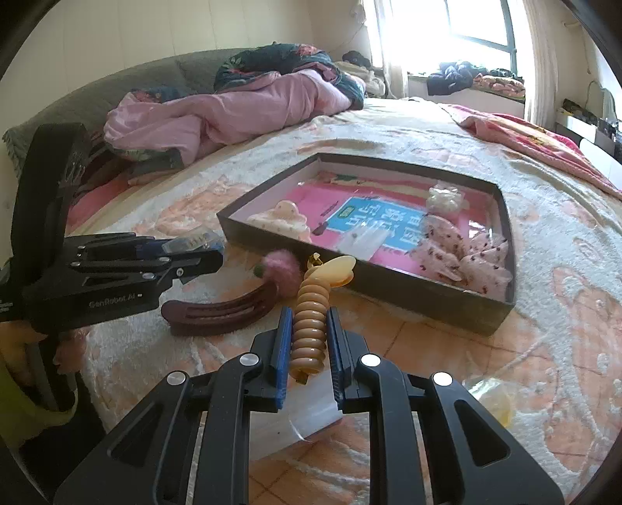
Input: I want the one farther from the camera, the spot at pixel [219, 92] or the dark brown hair clip.
Output: spot at pixel [219, 92]
Input: Find the depth of the box located at [389, 282]. I need it in m. Roughly is fine. Number only.
Output: 0.17
